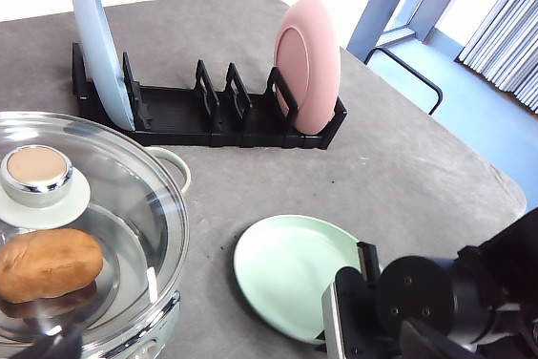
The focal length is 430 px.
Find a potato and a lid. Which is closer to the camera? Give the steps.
Potato: at (50, 263), depth ~ 37.3 cm
Lid: at (134, 214), depth ~ 46.5 cm
Depths: 37.3 < 46.5
Closer: potato
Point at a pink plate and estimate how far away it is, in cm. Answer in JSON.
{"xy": [306, 54], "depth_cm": 62.5}
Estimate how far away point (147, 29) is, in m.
0.837
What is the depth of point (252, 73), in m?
0.852
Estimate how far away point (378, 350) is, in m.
0.349
